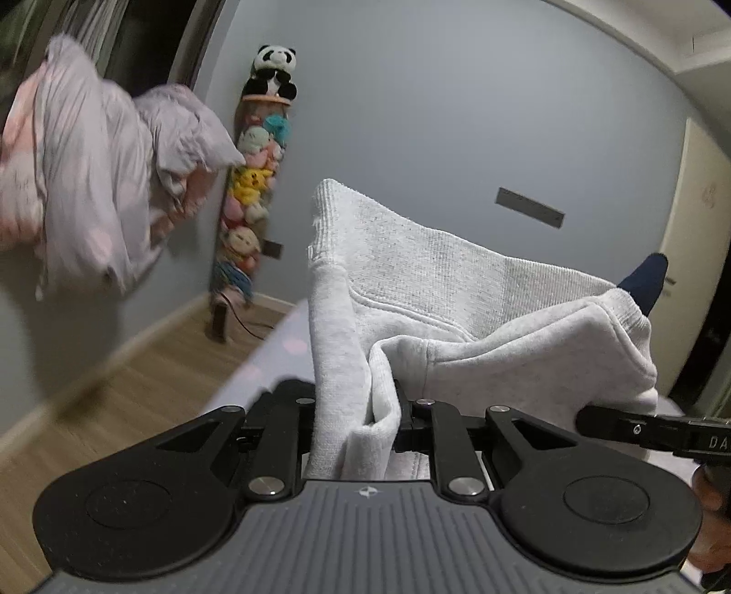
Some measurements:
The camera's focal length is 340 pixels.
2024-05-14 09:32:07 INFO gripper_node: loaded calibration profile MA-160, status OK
[request] Of the spot at x=220, y=283 and the panda plush at x=274, y=73, which lies nearer to the camera?
[reply] The panda plush at x=274, y=73.
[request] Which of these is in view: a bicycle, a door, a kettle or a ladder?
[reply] Door
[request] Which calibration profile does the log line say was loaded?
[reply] The log line says calibration profile MA-160 was loaded.
[request] What's the distance between the spot at x=220, y=283 and the panda plush at x=274, y=73? No need to be exact.
[reply] 1.2 m.
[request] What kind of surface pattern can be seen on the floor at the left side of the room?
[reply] wood-grain planks
[request] I wonder if the spot at x=464, y=453 is further away from the camera than the spot at x=640, y=164.
[reply] Nope.
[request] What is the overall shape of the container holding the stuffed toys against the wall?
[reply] It is a tall, narrow, upright column.
